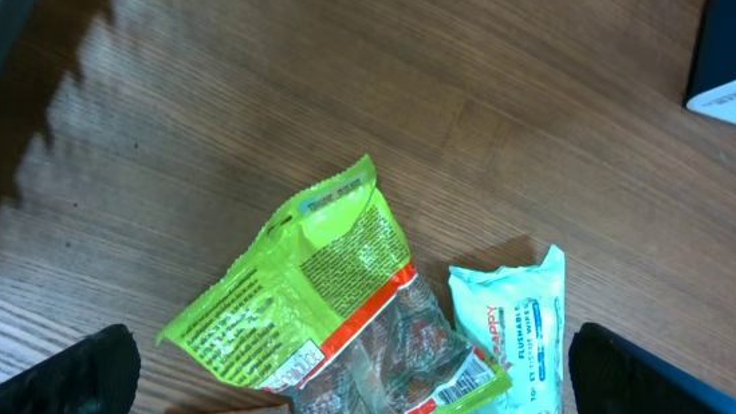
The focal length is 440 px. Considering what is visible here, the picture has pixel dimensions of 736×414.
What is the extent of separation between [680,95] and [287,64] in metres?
0.289

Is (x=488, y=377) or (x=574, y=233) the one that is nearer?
(x=488, y=377)

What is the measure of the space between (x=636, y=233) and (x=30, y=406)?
1.165 feet

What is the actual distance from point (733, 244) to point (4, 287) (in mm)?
492

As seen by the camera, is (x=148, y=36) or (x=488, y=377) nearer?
(x=148, y=36)

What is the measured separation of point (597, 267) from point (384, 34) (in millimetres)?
219

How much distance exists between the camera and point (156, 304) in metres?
0.243

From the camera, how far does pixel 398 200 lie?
27.6 centimetres

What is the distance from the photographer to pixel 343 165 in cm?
26.6

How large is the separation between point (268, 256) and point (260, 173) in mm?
53

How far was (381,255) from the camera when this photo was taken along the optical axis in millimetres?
250

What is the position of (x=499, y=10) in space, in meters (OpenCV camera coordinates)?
(0.087, -0.132, 0.288)

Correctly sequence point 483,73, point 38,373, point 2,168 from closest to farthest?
point 38,373 < point 2,168 < point 483,73

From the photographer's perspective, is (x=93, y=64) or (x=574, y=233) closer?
(x=93, y=64)

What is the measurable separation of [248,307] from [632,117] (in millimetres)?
293

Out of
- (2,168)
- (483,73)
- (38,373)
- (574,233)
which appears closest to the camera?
(38,373)

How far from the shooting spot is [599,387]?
8.7 cm

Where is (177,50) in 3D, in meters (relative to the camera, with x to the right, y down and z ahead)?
(-0.108, -0.089, 0.241)

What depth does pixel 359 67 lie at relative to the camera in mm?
266

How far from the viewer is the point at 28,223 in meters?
0.226

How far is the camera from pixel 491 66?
0.943 feet

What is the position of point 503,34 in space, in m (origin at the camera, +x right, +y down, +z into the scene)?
(0.090, -0.116, 0.289)

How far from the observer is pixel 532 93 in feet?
0.970
